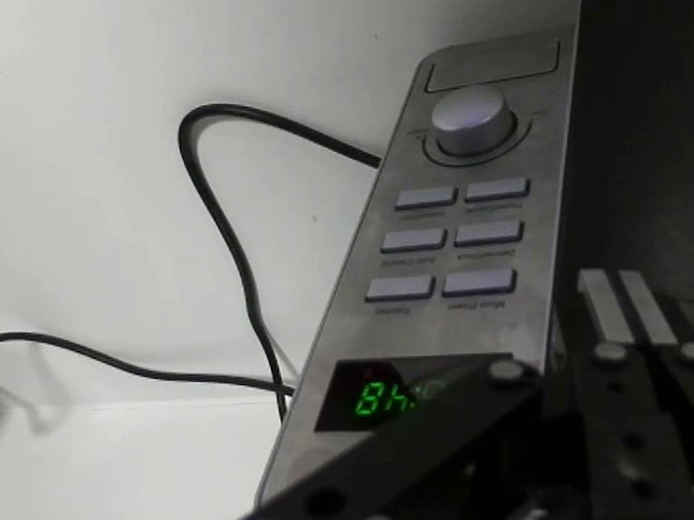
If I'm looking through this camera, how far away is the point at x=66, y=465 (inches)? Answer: approx. 28.6 inches
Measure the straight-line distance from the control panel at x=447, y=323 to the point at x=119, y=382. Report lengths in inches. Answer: approx. 21.8 inches
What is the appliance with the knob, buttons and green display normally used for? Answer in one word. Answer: Heating
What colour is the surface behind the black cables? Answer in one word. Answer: White
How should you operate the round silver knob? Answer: Grip it gently around its sides and rotate it slowly without pulling.
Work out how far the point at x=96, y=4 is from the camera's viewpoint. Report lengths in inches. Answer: approx. 15.7 inches
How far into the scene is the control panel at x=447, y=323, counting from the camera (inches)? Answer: approx. 8.5 inches
